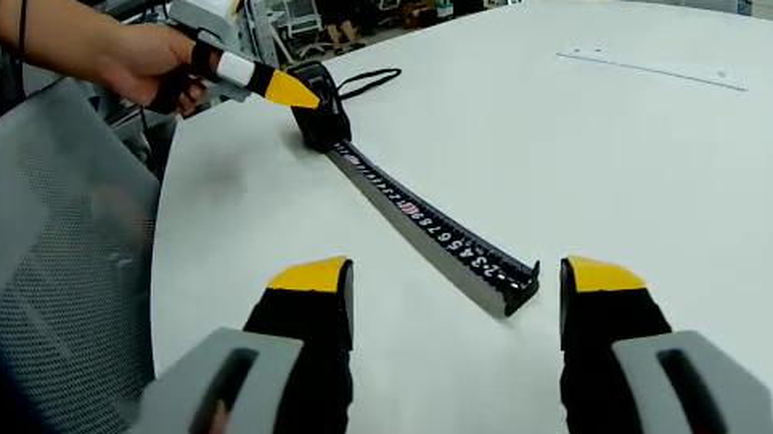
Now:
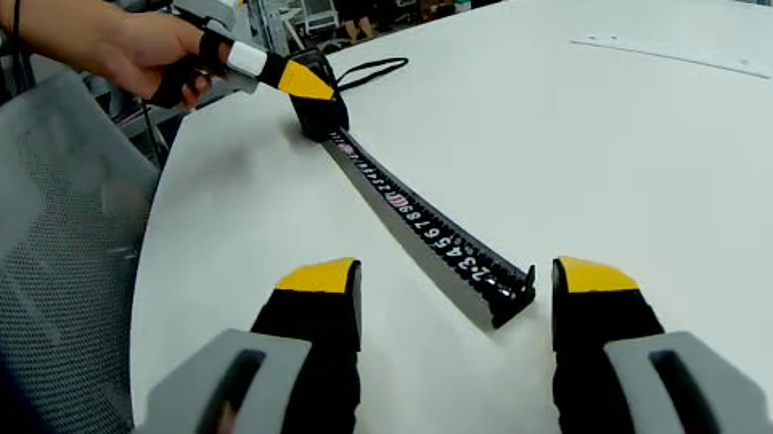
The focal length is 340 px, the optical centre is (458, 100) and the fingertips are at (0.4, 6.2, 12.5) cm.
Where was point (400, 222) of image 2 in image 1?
[414, 228]
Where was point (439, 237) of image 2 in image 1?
[451, 240]
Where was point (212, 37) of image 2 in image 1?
[204, 47]
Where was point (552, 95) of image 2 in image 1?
[541, 107]
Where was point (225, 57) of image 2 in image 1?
[215, 66]
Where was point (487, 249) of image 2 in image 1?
[496, 249]
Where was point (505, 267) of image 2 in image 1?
[513, 264]
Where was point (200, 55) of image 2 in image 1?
[192, 64]
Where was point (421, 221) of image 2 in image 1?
[433, 226]
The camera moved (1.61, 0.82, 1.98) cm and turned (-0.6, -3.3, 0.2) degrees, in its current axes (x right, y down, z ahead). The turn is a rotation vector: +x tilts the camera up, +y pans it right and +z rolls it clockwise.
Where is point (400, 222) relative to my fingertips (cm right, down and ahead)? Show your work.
In image 1: (414, 228)
Lens distortion: small
Corrected for the turn = (414, 228) rotated by (0.6, 3.3, -0.2) degrees = (434, 223)
Disparity in x = 434 - 400 = 34 px
Pixels from centre = 434 - 458 = -24 px
Depth = (focal length · move right - pixels from centre · move ahead) / disparity = (340 · 1.61 - (-24) · 1.98) / 34 = (547.4 - (-47.52)) / 34 = 594.92 / 34 = 17.5 cm
Right of the camera ≈ -3.1 cm
Down from the camera ≈ 6.6 cm
Offset = (right, down, depth) - fingertips = (-3.1, 6.6, 17.5) - (0.4, 6.2, 12.5) = (-3.5, 0.4, 5.0) cm
Between the fingers? no
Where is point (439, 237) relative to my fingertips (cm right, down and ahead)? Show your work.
In image 1: (451, 240)
Lens distortion: small
Corrected for the turn = (451, 240) rotated by (0.6, 3.3, -0.2) degrees = (471, 236)
Disparity in x = 471 - 439 = 32 px
Pixels from centre = 471 - 458 = 13 px
Depth = (focal length · move right - pixels from centre · move ahead) / disparity = (340 · 1.61 - 13 · 1.98) / 32 = (547.4 - 25.74) / 32 = 521.66 / 32 = 16.3 cm
Right of the camera ≈ -1.0 cm
Down from the camera ≈ 6.9 cm
Offset = (right, down, depth) - fingertips = (-1.0, 6.9, 16.3) - (0.4, 6.2, 12.5) = (-1.4, 0.7, 3.8) cm
Between the fingers? no
